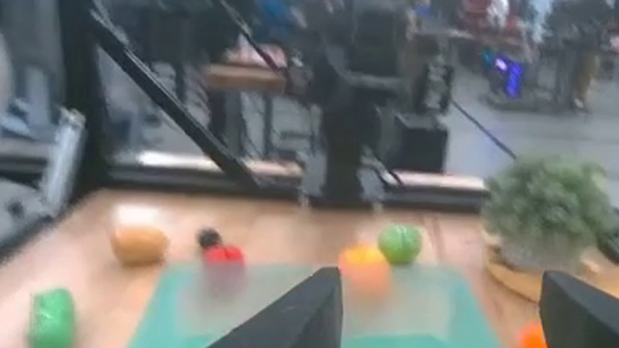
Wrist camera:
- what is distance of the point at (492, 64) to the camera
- 3921 millimeters
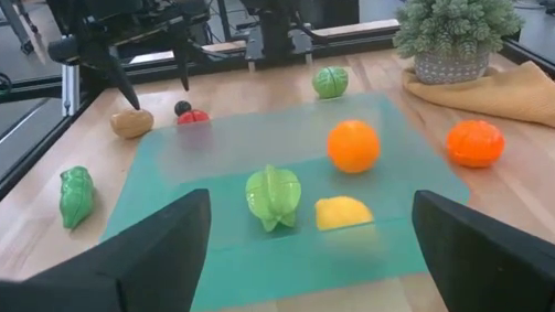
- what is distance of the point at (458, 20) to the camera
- 408 millimeters
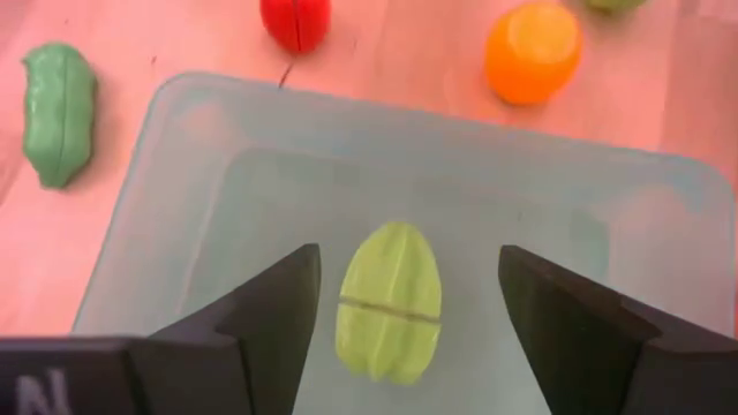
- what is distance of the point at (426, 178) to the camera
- 228 millimeters
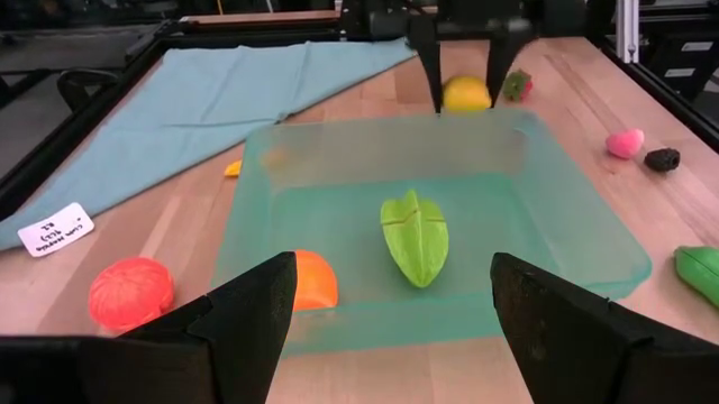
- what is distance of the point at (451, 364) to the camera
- 234 millimeters
